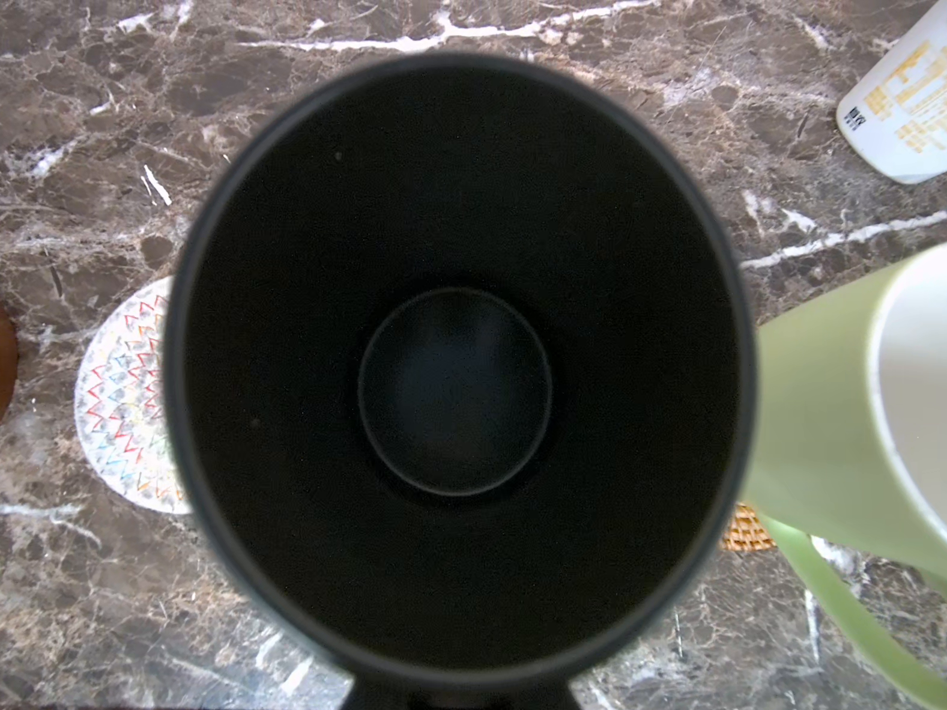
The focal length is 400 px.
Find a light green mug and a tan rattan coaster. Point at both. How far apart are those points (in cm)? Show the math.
Light green mug: pixel (820, 424), depth ≈ 11.1 cm
Tan rattan coaster: pixel (748, 530), depth ≈ 19.2 cm
Difference across the image ≈ 7.0 cm
Depth difference = 19.2 - 11.1 = 8.1 cm
Straight-line distance = √(difference across the image² + depth difference²) = √(7.0² + 8.1²) = 10.7 cm
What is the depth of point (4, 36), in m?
0.23
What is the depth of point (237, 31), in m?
0.24
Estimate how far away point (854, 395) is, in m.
0.10
